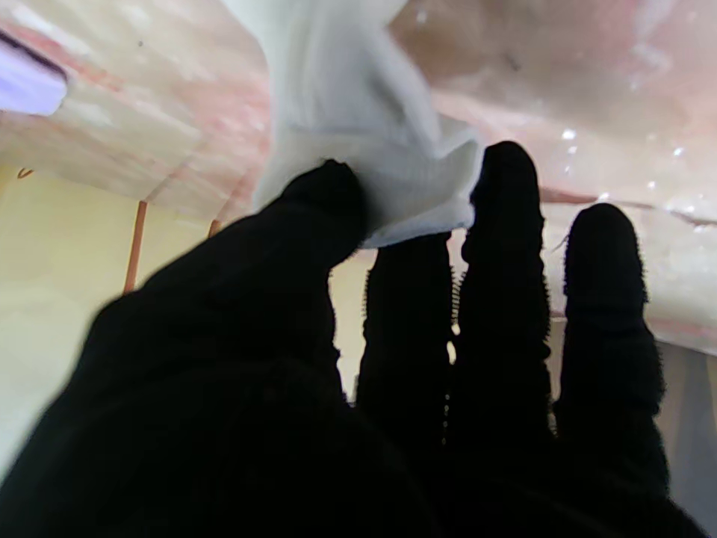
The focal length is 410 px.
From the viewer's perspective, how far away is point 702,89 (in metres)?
0.099

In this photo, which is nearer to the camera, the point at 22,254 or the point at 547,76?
the point at 547,76

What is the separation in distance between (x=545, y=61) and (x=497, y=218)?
0.045 m

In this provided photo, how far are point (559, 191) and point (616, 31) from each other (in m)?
0.082

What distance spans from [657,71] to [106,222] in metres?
0.542

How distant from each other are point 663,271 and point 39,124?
16.52 inches

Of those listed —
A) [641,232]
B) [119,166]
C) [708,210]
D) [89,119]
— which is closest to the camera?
[708,210]

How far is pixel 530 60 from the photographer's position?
0.109 meters

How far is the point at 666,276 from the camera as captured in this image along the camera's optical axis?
0.699ft

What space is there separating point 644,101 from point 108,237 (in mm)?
531

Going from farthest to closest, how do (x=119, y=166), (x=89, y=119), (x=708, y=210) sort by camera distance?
(x=119, y=166) → (x=89, y=119) → (x=708, y=210)

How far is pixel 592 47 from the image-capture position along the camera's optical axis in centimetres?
9.8

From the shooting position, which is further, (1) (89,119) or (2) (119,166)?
(2) (119,166)

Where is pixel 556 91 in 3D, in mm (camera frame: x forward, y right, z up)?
(115, 58, 52)

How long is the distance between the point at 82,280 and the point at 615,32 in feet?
1.788

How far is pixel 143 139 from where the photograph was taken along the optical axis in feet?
0.875

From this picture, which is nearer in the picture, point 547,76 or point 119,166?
point 547,76

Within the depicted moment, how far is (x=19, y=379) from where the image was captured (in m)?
0.455

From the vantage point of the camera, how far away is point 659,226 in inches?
6.65

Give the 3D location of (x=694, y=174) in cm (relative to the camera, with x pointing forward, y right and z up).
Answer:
(13.2, 11.6, 3.3)

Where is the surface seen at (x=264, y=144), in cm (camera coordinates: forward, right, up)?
(21.5, -4.8, 6.5)

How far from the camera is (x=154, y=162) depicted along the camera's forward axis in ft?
0.998

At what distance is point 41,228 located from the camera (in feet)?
1.683
